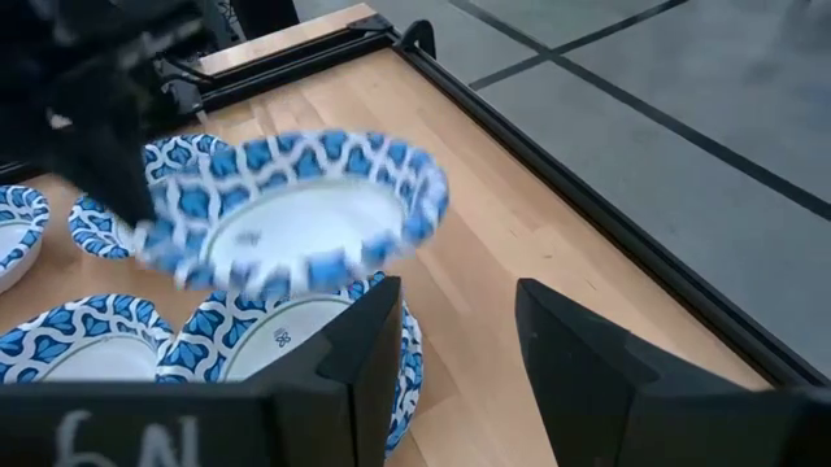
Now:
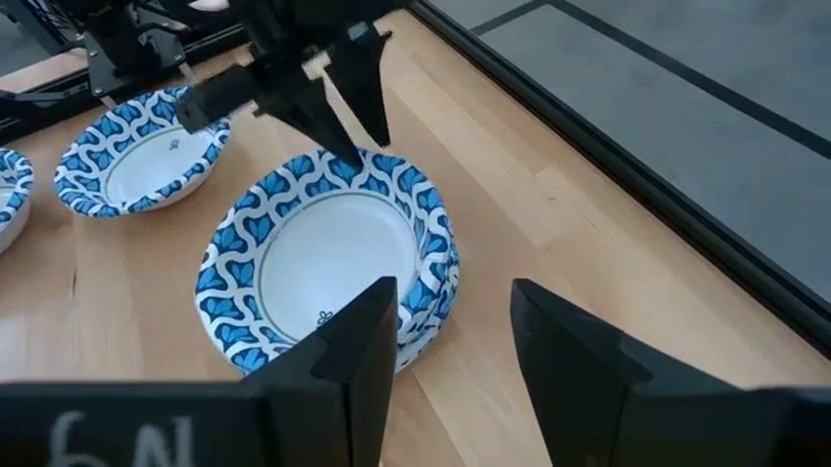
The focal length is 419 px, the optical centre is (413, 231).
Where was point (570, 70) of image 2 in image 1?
[571, 123]
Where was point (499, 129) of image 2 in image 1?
[500, 186]
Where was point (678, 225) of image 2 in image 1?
[673, 288]
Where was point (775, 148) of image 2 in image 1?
[772, 205]
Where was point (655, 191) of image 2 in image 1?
[650, 254]
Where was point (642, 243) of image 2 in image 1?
[637, 305]
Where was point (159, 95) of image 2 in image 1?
[175, 141]
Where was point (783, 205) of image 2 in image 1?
[782, 262]
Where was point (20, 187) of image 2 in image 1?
[35, 225]
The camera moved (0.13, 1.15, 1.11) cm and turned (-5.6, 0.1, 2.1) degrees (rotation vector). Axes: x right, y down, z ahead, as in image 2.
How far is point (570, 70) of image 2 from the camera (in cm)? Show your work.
Same point in image 1: (571, 123)
Lens distortion: small
Without the rotation = (571, 123) rotated by (5.6, -0.1, -2.1) degrees = (570, 72)
Disparity in y = 72 - 70 = 2 px, too small to triangulate
Depth ≈ 186.5 cm
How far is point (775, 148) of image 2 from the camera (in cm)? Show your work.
Same point in image 1: (772, 205)
Lens distortion: small
Without the rotation = (772, 205) rotated by (5.6, -0.1, -2.1) degrees = (773, 150)
Disparity in x = 773 - 775 = -2 px, too small to triangulate
Depth ≈ 148.1 cm
